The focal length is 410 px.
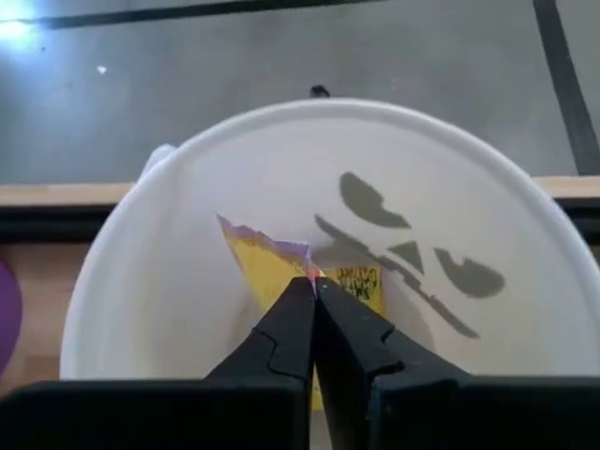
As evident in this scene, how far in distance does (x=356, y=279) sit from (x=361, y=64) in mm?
1335

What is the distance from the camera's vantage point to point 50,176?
1.344 meters

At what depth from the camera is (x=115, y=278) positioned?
126mm

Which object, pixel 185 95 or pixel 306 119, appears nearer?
pixel 306 119

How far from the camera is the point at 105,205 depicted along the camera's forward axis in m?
0.245

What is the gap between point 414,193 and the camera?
0.159 meters

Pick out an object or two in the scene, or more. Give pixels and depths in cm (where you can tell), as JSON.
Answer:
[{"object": "yellow packet", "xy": [270, 261]}, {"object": "white cup", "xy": [183, 163], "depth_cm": 13.6}]

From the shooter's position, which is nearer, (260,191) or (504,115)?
(260,191)

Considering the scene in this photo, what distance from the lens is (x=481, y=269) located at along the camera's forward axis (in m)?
0.156

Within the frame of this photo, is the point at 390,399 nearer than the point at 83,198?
Yes

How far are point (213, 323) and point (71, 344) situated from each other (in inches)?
3.10

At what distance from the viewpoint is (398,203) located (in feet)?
0.554

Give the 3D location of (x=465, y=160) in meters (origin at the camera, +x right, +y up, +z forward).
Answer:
(0.053, 0.021, 0.132)

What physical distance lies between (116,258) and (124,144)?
138.7cm

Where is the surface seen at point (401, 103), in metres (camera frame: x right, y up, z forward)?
(0.327, 0.393, 1.325)

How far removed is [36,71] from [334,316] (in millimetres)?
1934

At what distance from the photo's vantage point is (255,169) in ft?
0.504

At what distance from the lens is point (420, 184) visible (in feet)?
0.503
